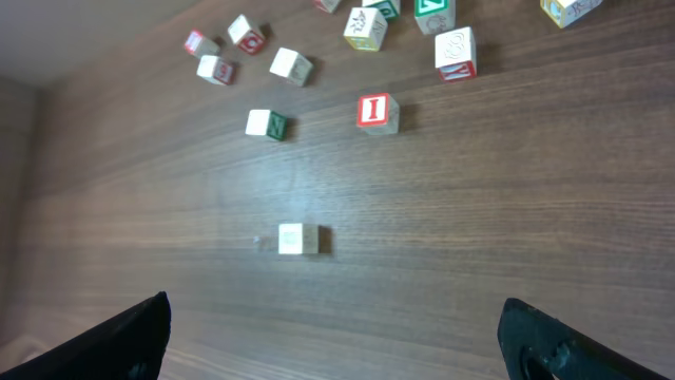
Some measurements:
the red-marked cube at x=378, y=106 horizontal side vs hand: Right.
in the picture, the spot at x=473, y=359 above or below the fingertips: Below.
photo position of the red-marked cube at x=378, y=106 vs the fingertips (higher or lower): Higher.
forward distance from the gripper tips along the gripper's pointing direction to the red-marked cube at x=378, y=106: 24.7 cm.
